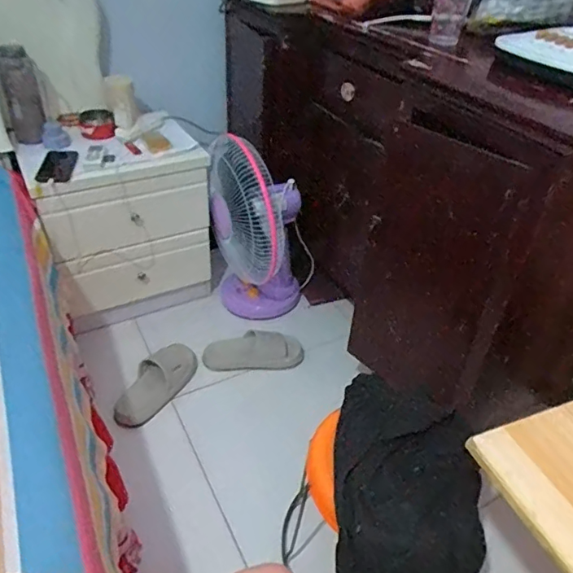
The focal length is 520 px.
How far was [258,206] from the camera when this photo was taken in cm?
134.4

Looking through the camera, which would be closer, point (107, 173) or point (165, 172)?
point (107, 173)

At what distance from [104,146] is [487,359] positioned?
929 millimetres

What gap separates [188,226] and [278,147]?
34.4cm

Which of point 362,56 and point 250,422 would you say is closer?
point 362,56

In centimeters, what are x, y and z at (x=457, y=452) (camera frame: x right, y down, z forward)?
(27.3, 26.4, 82.2)

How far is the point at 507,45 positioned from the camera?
939mm

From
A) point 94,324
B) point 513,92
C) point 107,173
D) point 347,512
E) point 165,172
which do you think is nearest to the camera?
point 347,512

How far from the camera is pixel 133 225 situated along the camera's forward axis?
1.38 metres

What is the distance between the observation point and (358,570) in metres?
0.77

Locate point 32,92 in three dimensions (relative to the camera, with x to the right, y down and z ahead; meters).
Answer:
(-0.635, -0.486, 1.291)

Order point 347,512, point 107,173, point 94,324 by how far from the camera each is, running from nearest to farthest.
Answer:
point 347,512 < point 107,173 < point 94,324

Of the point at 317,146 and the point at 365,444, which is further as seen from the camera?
the point at 317,146

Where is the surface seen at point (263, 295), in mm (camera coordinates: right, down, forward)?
(-72, 27, 1608)

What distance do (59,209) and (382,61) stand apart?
0.82 meters

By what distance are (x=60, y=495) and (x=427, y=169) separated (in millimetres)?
910

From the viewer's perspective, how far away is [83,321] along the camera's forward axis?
58.68 inches

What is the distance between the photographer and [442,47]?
1.07 metres

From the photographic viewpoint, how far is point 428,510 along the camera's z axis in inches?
30.67

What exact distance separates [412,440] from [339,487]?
0.14 meters

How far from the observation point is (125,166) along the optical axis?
124.0 centimetres

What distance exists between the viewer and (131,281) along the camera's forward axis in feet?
4.89

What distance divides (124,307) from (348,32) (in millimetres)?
970
